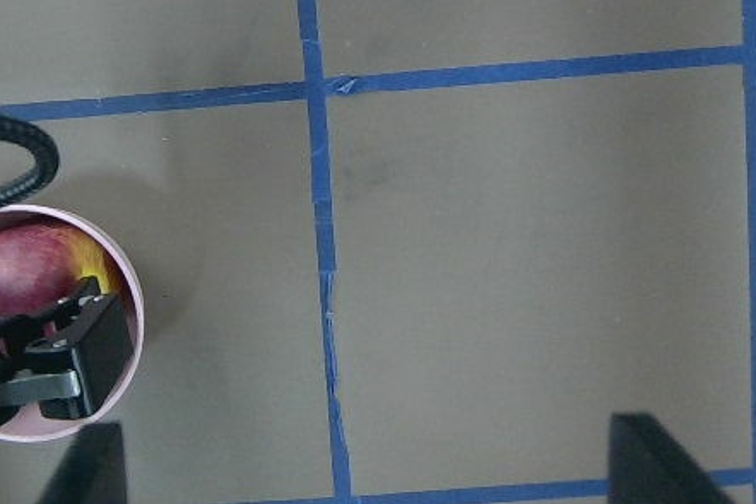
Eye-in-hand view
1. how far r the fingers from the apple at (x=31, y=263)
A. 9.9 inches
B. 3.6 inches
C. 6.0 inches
A
